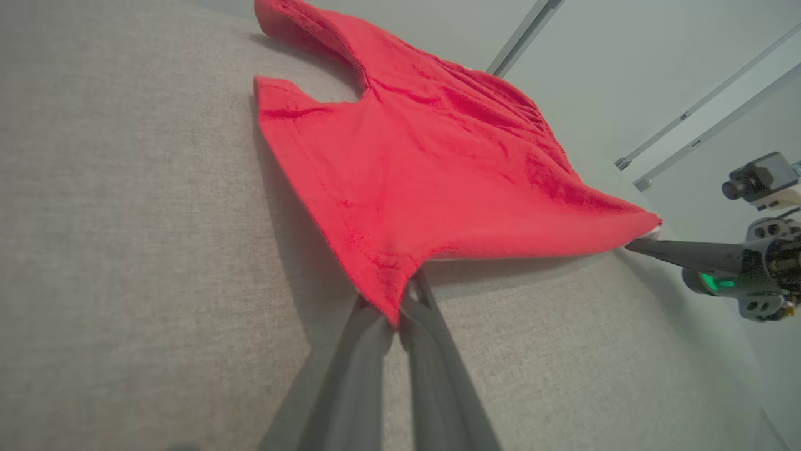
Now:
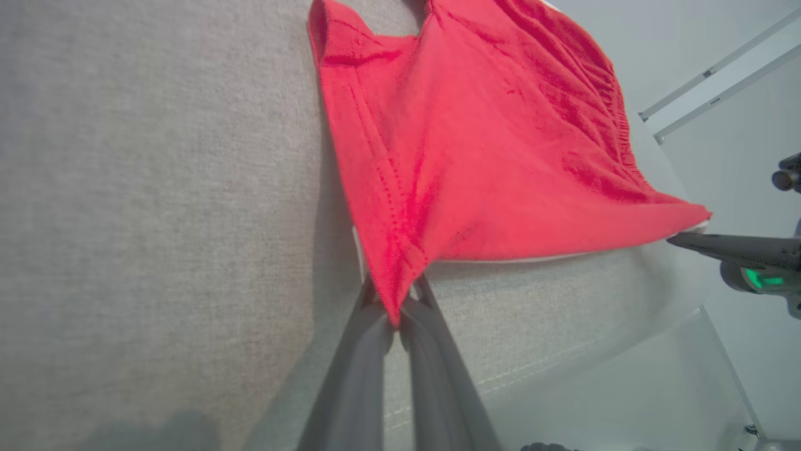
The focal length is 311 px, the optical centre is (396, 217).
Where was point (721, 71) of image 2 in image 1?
[696, 113]
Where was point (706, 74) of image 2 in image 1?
[682, 117]
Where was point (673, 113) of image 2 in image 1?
[656, 156]
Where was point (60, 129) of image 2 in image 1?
out of view
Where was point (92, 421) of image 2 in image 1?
out of view
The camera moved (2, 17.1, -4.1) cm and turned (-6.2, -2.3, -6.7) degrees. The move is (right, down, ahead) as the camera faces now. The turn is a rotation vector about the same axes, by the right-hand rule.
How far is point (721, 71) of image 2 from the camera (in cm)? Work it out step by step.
In image 1: (696, 113)
Lens distortion: too large to triangulate
Estimated depth ≈ 105.6 cm
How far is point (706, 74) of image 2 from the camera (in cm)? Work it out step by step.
In image 1: (682, 117)
Lens distortion: too large to triangulate
Estimated depth ≈ 108.8 cm
